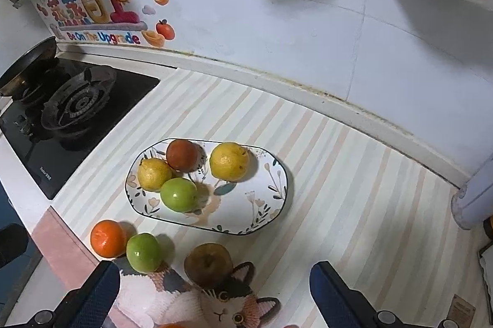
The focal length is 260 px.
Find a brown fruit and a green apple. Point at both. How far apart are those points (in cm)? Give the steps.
Brown fruit: pixel (181, 155), depth ≈ 41.2 cm
Green apple: pixel (179, 191), depth ≈ 38.1 cm
Difference in the image plane ≈ 5.8 cm
Depth difference = 41.2 − 38.1 = 3.1 cm
Distance = √(difference in the image plane² + depth difference²) = √(5.8² + 3.1²) = 6.6 cm
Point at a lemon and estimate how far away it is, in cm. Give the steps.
Position in the image: (230, 159)
Edge pixels: (210, 156), (247, 166)
Span in pixels = √((247 − 210)² + (166 − 156)²) = 38 px
Real span ≈ 5.9 cm
Depth = focal length × real span / span in pixels = 260 × 5.9 / 38 = 40.4 cm
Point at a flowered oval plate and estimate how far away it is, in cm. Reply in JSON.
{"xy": [239, 208], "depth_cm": 40.2}
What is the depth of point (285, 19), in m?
0.34
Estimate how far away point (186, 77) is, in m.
0.59
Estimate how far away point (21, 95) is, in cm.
68.8
